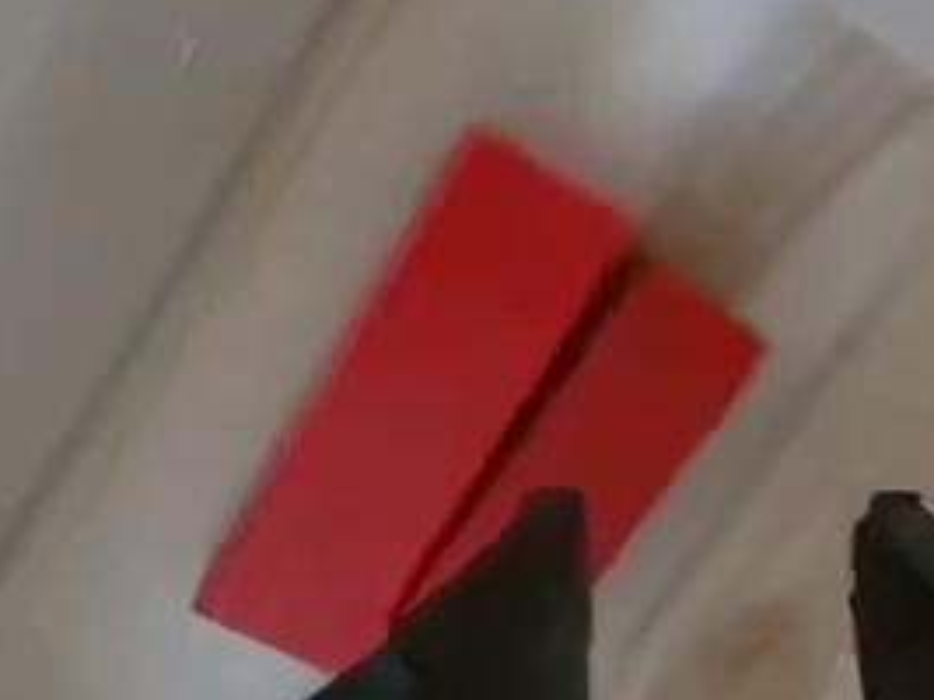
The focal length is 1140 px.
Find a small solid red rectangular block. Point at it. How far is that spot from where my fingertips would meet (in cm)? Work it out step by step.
Where the fingertips would meet: at (727, 541), depth ≈ 11.0 cm
Small solid red rectangular block: at (515, 243), depth ≈ 17.5 cm
Forward = object depth - fingertip depth = 17.5 - 11.0 = 6.5 cm
Right of the fingertips ≈ -2.6 cm
Down from the fingertips ≈ -3.4 cm
Straight-line distance = √(forward² + right² + down²) = √(6.5² + (-2.6)² + (-3.4)²) = 7.8 cm
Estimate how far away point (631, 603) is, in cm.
21.1
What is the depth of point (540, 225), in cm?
17.5
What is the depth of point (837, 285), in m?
0.200
